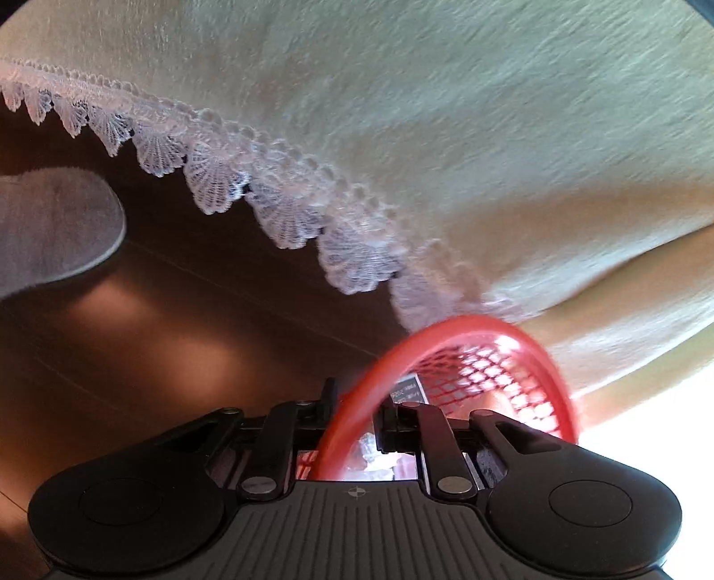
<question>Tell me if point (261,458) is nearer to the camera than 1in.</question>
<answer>no</answer>
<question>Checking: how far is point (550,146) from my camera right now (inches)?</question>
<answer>about 5in</answer>
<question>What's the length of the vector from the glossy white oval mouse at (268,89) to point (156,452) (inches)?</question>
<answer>can't see any glossy white oval mouse</answer>
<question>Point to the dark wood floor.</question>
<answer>(147,347)</answer>
